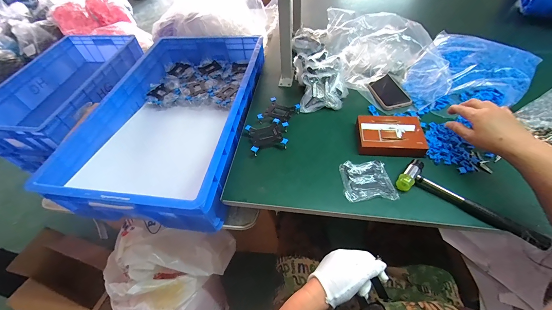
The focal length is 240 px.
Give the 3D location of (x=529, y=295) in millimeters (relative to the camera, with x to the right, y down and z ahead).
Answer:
(745, 414, 704)

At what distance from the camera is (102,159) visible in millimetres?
663

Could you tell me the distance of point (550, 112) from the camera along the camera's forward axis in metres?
0.555

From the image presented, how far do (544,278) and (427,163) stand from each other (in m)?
0.561

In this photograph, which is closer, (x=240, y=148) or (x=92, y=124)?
(x=240, y=148)

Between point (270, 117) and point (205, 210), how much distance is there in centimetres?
29.7

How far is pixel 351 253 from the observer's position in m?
0.422

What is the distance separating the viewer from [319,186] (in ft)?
1.701

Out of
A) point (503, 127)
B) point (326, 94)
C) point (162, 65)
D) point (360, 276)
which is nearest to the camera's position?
point (360, 276)

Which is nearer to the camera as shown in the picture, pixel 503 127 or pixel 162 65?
pixel 503 127

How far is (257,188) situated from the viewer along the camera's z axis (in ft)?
1.705

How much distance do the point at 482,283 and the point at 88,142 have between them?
49.42 inches

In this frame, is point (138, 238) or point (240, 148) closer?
point (240, 148)

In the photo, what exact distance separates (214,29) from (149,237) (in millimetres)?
740

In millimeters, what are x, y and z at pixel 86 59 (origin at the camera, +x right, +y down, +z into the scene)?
(-1037, -524, 1311)

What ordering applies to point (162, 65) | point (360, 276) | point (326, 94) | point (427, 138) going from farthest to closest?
point (162, 65)
point (326, 94)
point (427, 138)
point (360, 276)

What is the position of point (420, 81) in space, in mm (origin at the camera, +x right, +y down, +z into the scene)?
(406, -206, 672)

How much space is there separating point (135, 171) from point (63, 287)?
785 mm

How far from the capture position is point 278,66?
0.792m

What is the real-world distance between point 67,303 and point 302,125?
1078 mm

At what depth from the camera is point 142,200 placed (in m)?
0.459

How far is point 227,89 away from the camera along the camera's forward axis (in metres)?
0.774

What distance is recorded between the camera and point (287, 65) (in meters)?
0.722
